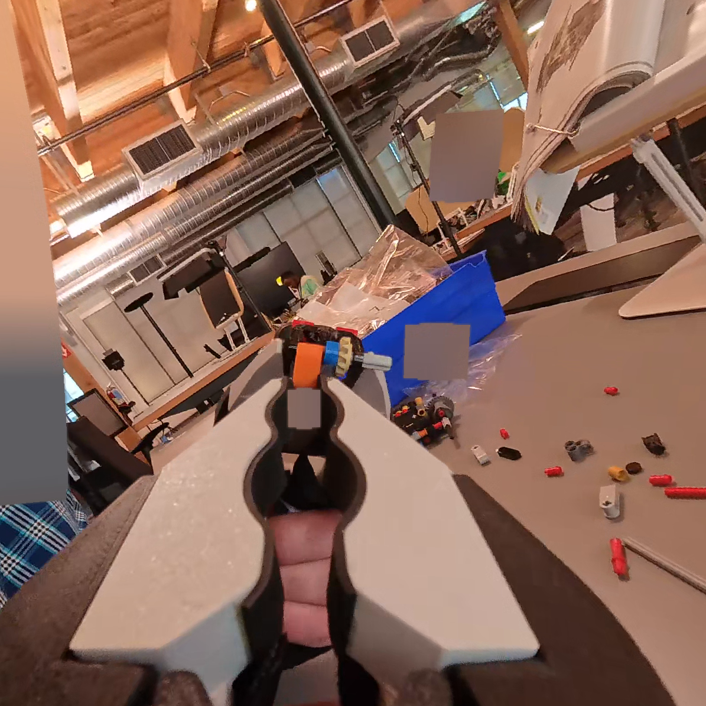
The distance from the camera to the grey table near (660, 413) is 33.8 cm.
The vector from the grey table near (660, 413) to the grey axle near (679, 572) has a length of 14.8 cm.
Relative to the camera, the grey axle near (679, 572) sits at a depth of 21.4 cm.
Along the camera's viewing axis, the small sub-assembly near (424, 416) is 47.9 cm out.
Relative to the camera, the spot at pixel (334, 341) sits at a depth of 15.9 cm.
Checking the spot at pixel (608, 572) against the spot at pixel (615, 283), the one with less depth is the spot at pixel (608, 572).
